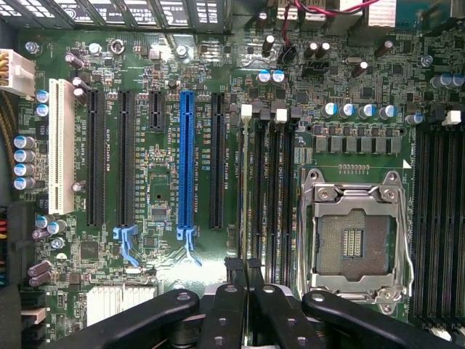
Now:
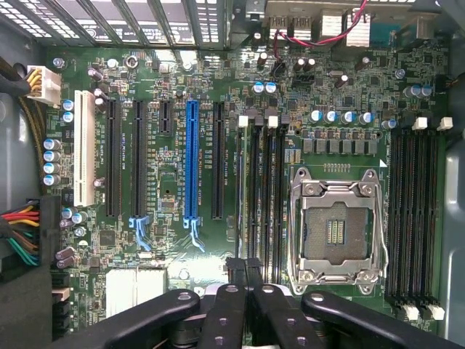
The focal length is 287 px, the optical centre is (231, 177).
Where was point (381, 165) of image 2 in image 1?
[405, 166]
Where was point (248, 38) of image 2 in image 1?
[252, 20]
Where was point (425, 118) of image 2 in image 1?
[458, 112]
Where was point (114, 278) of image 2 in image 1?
[96, 297]
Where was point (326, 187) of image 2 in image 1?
[342, 192]
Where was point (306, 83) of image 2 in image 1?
[319, 71]
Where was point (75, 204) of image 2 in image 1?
[51, 212]
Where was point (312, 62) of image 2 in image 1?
[327, 46]
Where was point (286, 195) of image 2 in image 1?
[296, 201]
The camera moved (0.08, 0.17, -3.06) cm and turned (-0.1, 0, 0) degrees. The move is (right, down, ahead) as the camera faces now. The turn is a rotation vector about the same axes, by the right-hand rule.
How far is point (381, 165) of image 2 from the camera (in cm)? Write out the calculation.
In image 1: (405, 166)
Lens distortion: small
Without the rotation = (405, 166) rotated by (0.1, 0, 0) degrees = (405, 165)
Disparity in x = 405 - 381 = 24 px
Pixels from centre = 405 - 231 = 174 px
Depth = (focal length * move right - pixels from centre * move ahead) / disparity = (287 * 0.08 - 174 * (-3.06)) / 24 = (22.96 - (-532.44)) / 24 = 555.4 / 24 = 23.1 cm
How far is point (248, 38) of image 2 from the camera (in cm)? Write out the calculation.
In image 1: (252, 20)
Lens distortion: small
Without the rotation = (252, 20) rotated by (0.1, 0, 0) degrees = (252, 19)
Disparity in y = 19 - 38 = -19 px
Pixels from centre = 19 - 177 = -158 px
Depth = (focal length * move down - pixels from centre * move ahead) / disparity = (287 * 0.17 - (-158) * (-3.06)) / (-19) = (48.79 - 483.48) / (-19) = -434.69 / (-19) = 22.9 cm
